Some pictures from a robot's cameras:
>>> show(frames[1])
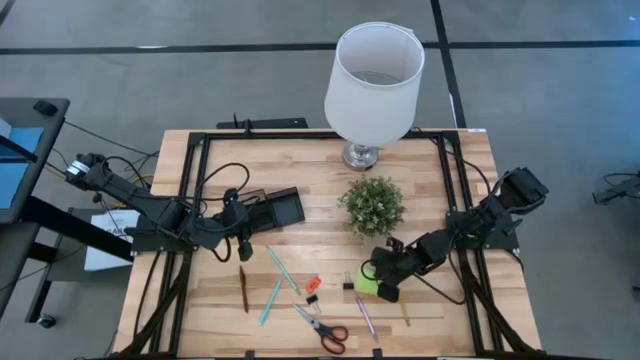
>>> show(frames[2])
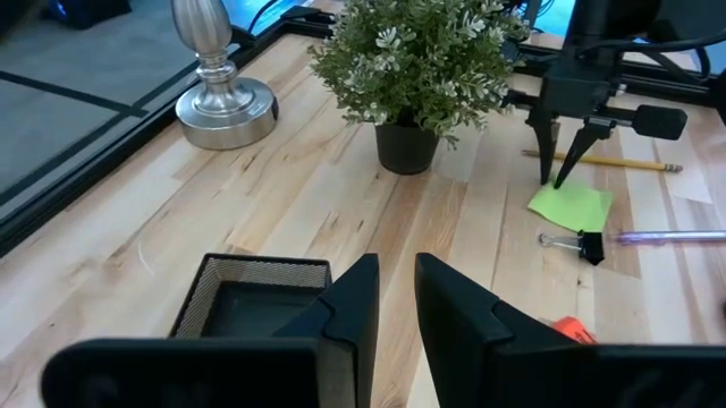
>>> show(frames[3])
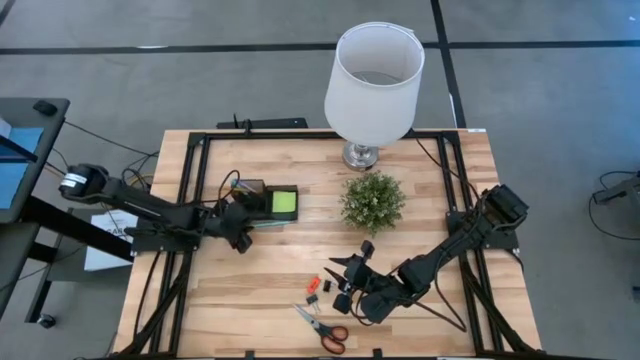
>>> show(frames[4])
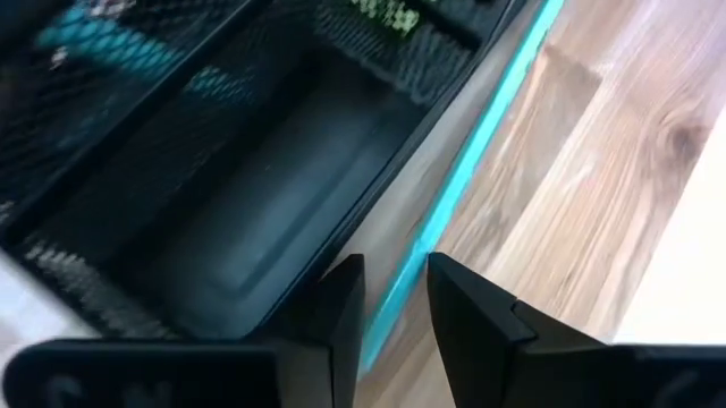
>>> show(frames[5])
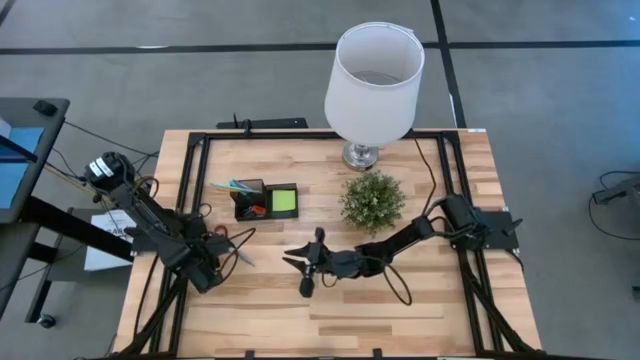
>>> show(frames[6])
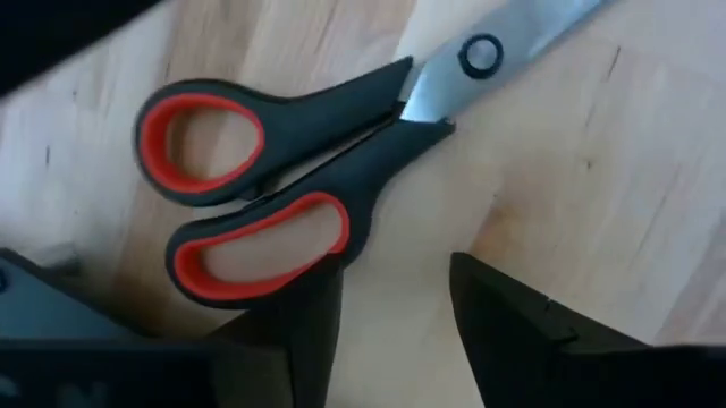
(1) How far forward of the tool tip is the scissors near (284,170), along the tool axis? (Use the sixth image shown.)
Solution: 1.4 cm
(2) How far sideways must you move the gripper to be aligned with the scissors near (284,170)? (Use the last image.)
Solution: left: 3.5 cm
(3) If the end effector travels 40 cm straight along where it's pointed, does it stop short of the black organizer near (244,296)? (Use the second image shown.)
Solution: no
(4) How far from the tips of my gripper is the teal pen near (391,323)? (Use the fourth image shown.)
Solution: 1.5 cm
